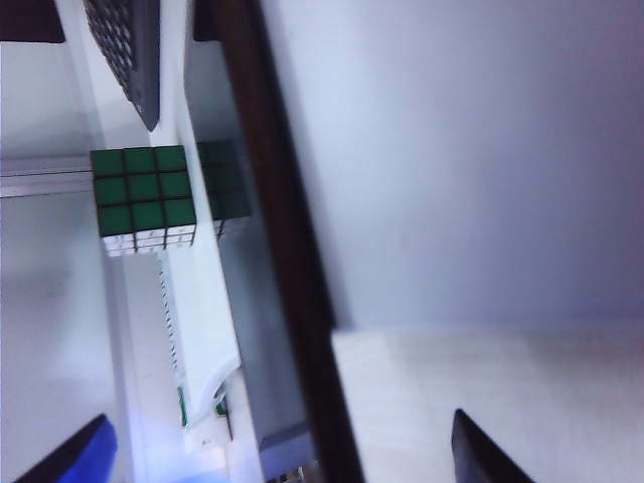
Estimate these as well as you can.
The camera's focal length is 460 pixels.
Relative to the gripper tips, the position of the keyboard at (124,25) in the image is higher.
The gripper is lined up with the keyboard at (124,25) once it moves 16 cm to the left and 4 cm up.
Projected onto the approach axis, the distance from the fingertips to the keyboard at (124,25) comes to 34 cm.
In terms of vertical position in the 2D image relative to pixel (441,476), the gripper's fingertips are further up.
